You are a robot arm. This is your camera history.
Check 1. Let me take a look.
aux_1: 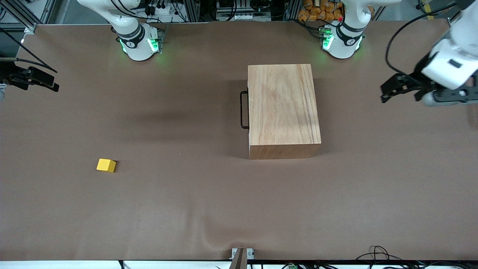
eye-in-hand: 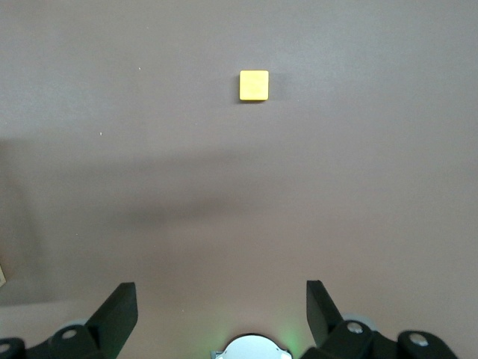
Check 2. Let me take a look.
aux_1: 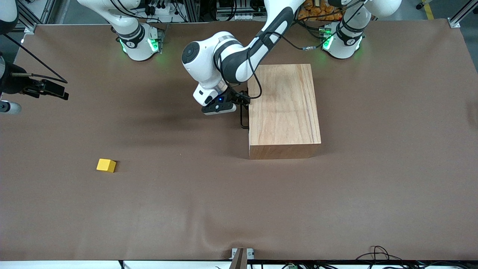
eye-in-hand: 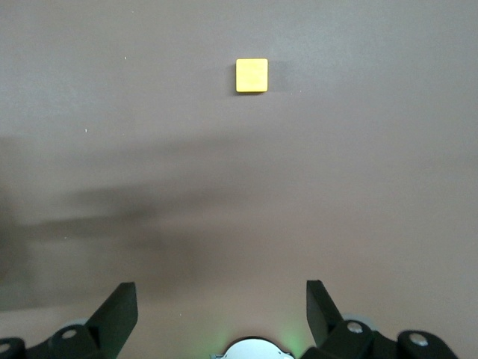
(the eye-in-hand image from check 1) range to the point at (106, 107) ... 576 mm
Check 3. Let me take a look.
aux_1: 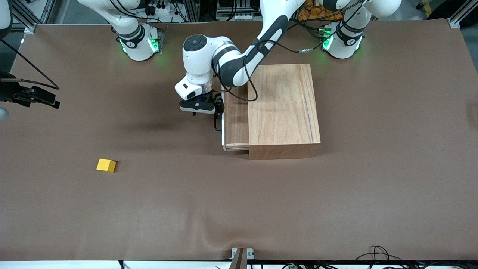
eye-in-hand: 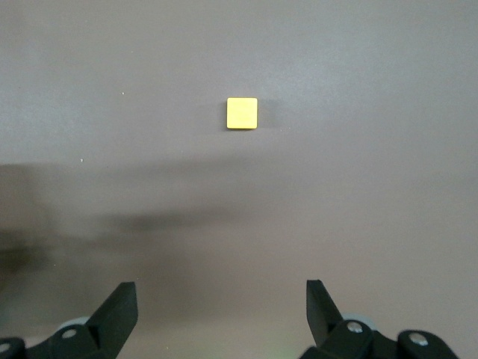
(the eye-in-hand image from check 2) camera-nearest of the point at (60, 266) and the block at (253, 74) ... the block at (253, 74)
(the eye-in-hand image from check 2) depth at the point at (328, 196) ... 563 mm
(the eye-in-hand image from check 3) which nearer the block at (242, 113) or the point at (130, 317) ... the point at (130, 317)
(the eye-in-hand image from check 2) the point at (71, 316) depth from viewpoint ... 671 mm
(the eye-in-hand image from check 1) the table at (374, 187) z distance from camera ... 595 mm
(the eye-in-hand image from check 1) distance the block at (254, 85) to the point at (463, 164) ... 447 mm
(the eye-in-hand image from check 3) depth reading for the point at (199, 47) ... 507 mm
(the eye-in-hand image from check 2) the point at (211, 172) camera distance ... 558 mm
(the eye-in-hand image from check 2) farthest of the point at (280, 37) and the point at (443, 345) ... the point at (280, 37)
